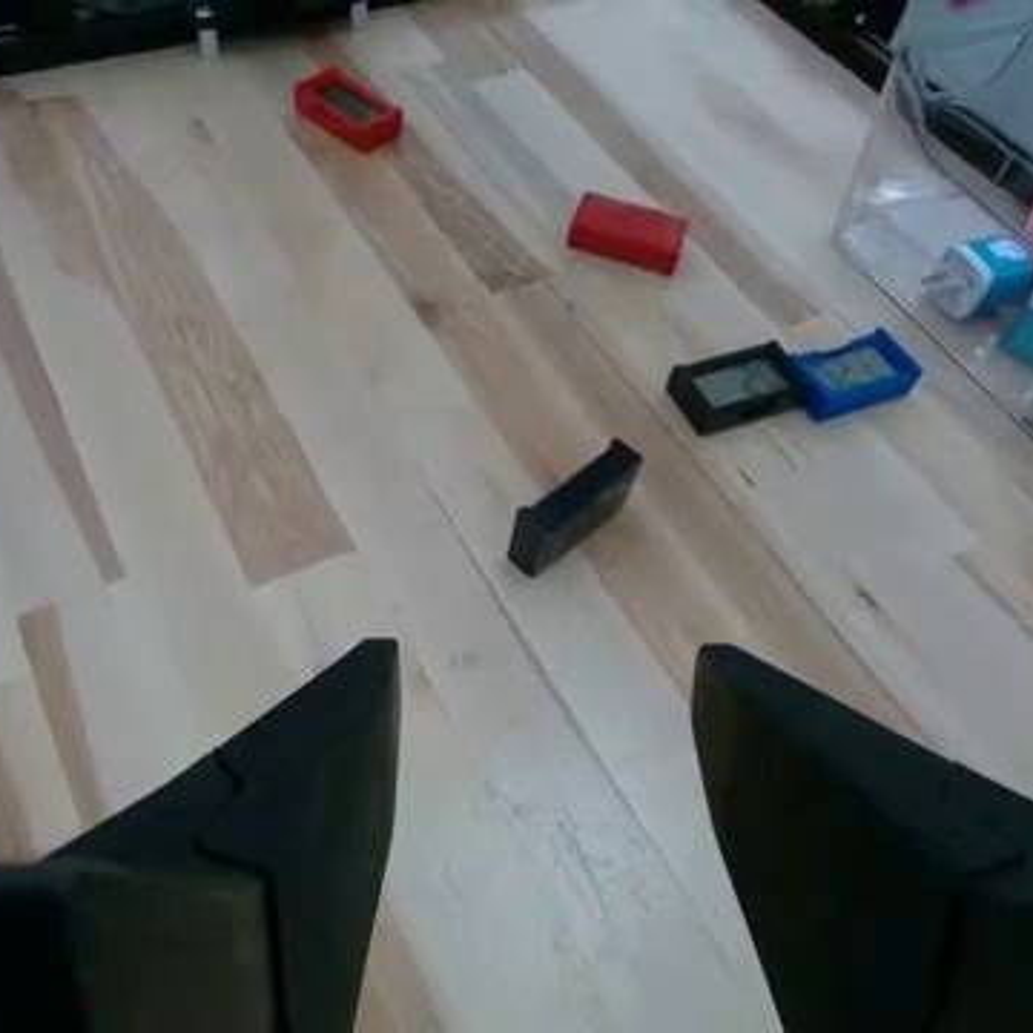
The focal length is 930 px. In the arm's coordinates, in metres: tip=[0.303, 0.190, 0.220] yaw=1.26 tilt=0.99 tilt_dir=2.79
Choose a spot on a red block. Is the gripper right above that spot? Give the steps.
Red block: at (624, 230)
Where the gripper would land: (453, 1007)
Error right in the picture ≈ 0.089 m
Error up in the picture ≈ 0.380 m
Picture right, in the arm's axes = (cos(yaw), sin(yaw)) = (cos(1.26), sin(1.26)) = (0.306, 0.952)
Picture up, in the arm's axes = (-sin(yaw), cos(yaw)) = (-0.952, 0.306)
Move = error right * picture right + error up * picture up = 0.089 * (0.306, 0.952) + 0.380 * (-0.952, 0.306) = (-0.335, 0.201) m
New position = tip + move = (0.303, 0.190) + (-0.335, 0.201) = (-0.032, 0.391) m
Length of the move = sqrt((-0.335)^2 + 0.201^2) = 0.391 m
Lined up (within 0.02 m)? 0.391 >= 0.02, so no
